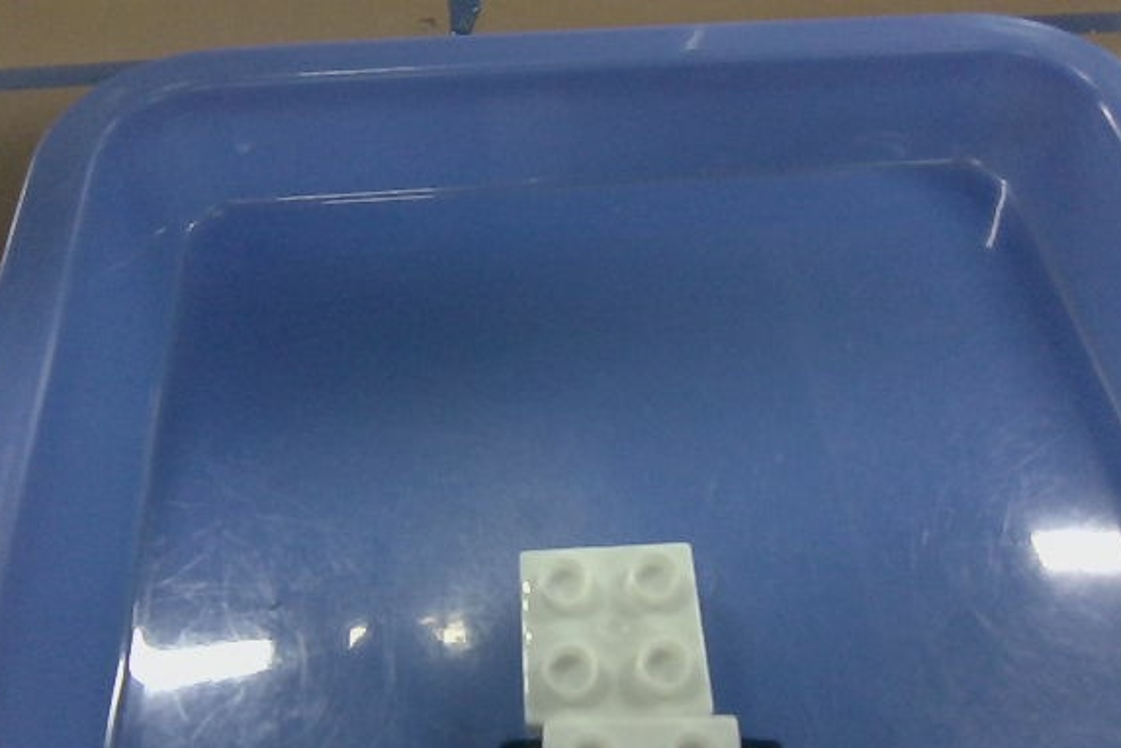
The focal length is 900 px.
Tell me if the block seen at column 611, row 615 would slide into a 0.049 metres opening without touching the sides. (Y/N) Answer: Y
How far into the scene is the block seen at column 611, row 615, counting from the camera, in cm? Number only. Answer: 15.9
